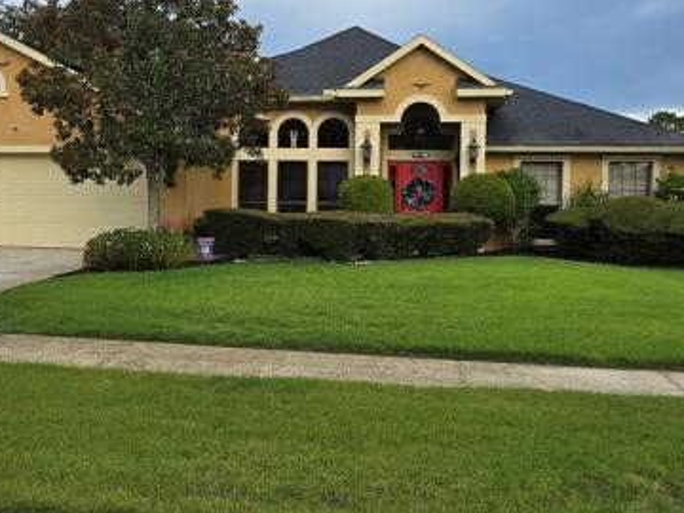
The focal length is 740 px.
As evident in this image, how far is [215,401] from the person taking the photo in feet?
18.1

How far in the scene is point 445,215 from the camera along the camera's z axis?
54.1 feet

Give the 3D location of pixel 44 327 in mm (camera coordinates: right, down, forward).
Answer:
(-3288, 786, 8035)

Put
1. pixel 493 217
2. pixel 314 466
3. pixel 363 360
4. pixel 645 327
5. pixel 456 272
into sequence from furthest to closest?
pixel 493 217 > pixel 456 272 > pixel 645 327 > pixel 363 360 > pixel 314 466

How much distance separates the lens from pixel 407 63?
736 inches

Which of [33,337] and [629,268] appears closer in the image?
[33,337]

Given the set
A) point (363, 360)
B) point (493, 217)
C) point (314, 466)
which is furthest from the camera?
point (493, 217)

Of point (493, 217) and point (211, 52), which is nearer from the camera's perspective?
point (211, 52)

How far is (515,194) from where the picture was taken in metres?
18.2

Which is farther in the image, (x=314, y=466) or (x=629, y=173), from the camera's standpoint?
(x=629, y=173)

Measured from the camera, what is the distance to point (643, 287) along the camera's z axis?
457 inches

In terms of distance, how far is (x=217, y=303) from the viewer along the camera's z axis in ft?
30.9

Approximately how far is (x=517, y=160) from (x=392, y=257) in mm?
5952

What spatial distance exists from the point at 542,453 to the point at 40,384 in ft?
12.6

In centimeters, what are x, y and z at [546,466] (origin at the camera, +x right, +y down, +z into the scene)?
(115, 118, 435)

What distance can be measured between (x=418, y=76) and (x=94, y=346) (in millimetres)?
13345

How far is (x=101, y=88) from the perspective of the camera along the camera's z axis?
42.3 ft

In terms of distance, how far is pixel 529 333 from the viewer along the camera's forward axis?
7.99m

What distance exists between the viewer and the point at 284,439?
4704 millimetres

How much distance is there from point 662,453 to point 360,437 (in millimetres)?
1811

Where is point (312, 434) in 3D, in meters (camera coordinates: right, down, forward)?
(-0.20, 1.14, 4.84)

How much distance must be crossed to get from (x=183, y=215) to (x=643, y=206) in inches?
424

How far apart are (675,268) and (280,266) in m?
7.87
